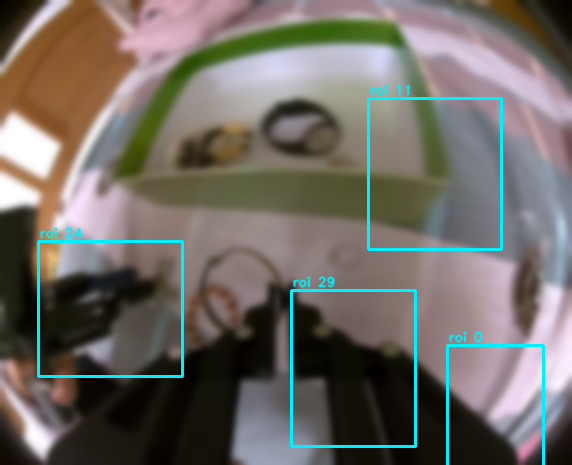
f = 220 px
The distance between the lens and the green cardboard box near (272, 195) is 5.7 inches.
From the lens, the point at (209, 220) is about 7.9 inches away.
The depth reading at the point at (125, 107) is 14.5 inches.
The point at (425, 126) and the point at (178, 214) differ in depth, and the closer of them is the point at (425, 126).
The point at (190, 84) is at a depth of 9.5 inches.
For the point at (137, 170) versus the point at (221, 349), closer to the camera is the point at (221, 349).
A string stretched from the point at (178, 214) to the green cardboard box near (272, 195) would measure 5.0 inches.
